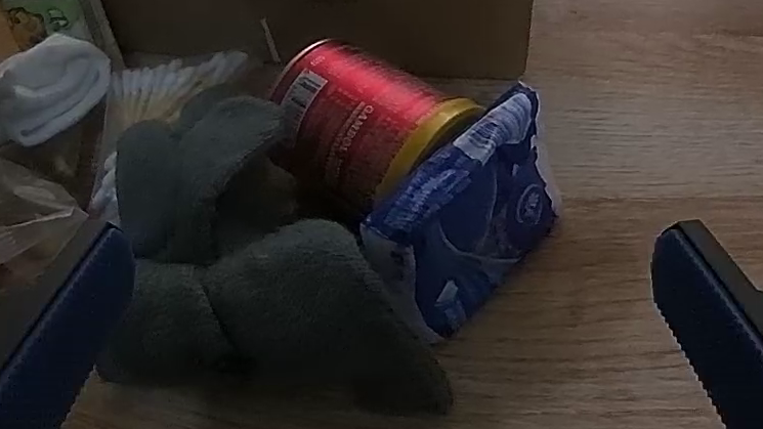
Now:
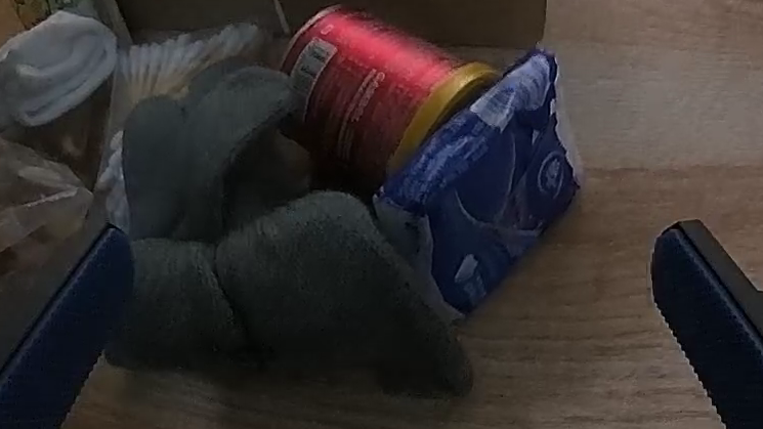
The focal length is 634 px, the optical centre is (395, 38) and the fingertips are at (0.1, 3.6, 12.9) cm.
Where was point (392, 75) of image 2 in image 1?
[380, 108]
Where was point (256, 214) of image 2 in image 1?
[246, 239]
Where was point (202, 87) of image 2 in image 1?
[193, 114]
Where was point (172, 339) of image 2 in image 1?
[158, 353]
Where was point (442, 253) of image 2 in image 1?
[425, 279]
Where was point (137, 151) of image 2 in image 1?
[129, 173]
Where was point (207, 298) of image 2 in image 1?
[194, 315]
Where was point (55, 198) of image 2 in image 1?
[49, 218]
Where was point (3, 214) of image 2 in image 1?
out of view
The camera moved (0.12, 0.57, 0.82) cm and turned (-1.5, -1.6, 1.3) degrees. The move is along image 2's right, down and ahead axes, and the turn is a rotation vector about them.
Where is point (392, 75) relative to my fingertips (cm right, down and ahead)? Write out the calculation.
In image 1: (380, 108)
Lens distortion: too large to triangulate
Depth by eye ≈ 19.0 cm
Right of the camera = (x - centre x) * depth / focal length = (392 - 395) * 19.0 / 634 = -0.1 cm
Down from the camera = (y - centre y) * depth / focal length = (75 - 38) * 19.0 / 634 = 1.1 cm
Offset = (right, down, depth) - fingertips = (-0.1, 1.1, 19.0) - (0.1, 3.6, 12.9) = (-0.2, -2.5, 6.1) cm
Between the fingers? no
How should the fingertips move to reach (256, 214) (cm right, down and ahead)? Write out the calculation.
In image 1: (246, 239)
Lens distortion: too large to triangulate
Depth by eye ≈ 17.9 cm
Right of the camera ≈ -4.1 cm
Down from the camera ≈ 5.2 cm
Offset = (right, down, depth) - fingertips = (-4.1, 5.2, 17.9) - (0.1, 3.6, 12.9) = (-4.2, 1.6, 5.0) cm
Between the fingers? no
